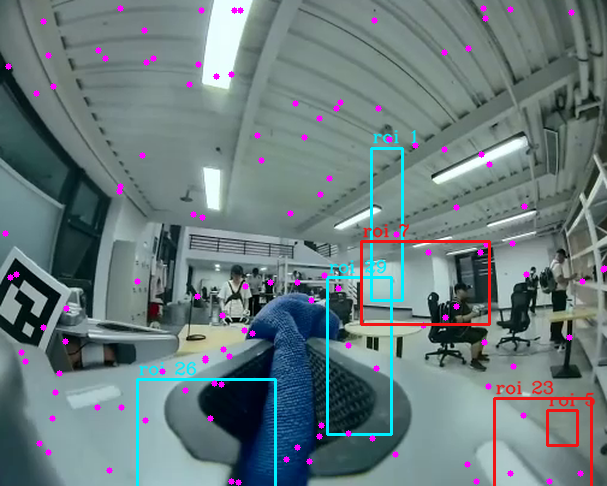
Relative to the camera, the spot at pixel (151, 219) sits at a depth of 3.2 m.
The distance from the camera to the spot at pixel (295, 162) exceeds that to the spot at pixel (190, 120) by 0.8 m.
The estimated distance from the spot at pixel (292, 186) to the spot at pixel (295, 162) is 0.6 m.
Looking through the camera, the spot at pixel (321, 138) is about 1.8 m away.
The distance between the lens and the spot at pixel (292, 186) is 2.8 m.
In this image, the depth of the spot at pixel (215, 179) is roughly 1.9 m.
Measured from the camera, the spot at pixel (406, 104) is 1.3 m away.
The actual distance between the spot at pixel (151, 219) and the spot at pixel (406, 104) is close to 4.7 m.
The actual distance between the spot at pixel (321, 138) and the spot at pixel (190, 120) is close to 1.4 m.
